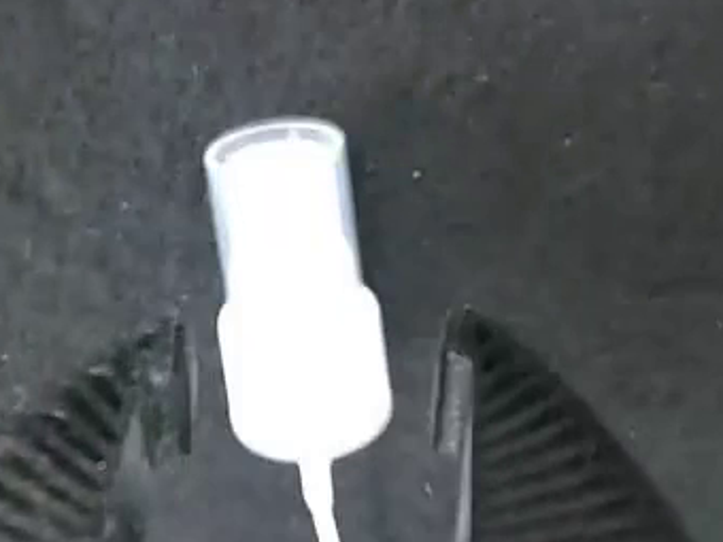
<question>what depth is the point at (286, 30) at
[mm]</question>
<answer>125 mm</answer>
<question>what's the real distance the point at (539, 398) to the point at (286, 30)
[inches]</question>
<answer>2.2 in</answer>
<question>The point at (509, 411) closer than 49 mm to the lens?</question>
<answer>no</answer>
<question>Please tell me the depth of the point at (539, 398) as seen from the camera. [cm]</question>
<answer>11.1 cm</answer>
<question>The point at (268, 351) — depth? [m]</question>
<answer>0.112 m</answer>
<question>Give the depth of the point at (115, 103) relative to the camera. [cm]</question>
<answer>12.8 cm</answer>
